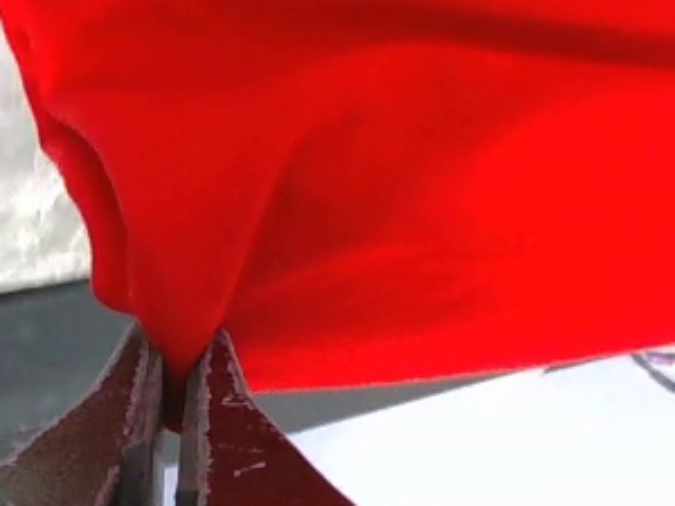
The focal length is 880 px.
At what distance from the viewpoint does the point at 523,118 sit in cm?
19.8

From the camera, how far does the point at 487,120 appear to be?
7.66 inches

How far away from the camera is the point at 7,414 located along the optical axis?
307mm

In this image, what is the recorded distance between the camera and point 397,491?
520mm

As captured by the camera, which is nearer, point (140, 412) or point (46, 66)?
point (140, 412)

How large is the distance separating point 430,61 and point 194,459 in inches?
4.96

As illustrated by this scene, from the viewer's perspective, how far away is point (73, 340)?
0.977 ft

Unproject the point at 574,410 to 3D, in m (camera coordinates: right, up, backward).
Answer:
(0.140, -0.094, -0.551)

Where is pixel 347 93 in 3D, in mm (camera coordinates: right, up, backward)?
(2, 33, -184)

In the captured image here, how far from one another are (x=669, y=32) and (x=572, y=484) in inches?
19.65

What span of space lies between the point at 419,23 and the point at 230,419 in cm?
12.4

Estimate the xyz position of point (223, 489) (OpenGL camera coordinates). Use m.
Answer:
(-0.010, -0.022, -0.080)

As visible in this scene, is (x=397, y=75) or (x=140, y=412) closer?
(x=140, y=412)

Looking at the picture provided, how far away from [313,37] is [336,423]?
0.271 metres

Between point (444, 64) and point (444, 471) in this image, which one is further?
point (444, 471)

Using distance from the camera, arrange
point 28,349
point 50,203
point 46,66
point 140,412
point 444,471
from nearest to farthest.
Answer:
point 140,412 < point 46,66 < point 50,203 < point 28,349 < point 444,471

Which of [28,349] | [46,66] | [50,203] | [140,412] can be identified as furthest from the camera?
[28,349]

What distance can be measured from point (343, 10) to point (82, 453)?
13.3 centimetres

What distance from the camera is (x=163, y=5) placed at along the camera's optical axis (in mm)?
187

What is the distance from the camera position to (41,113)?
19.3cm

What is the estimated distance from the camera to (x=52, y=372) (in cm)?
30.3

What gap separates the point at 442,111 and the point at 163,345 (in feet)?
0.295

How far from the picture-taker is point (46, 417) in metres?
0.317
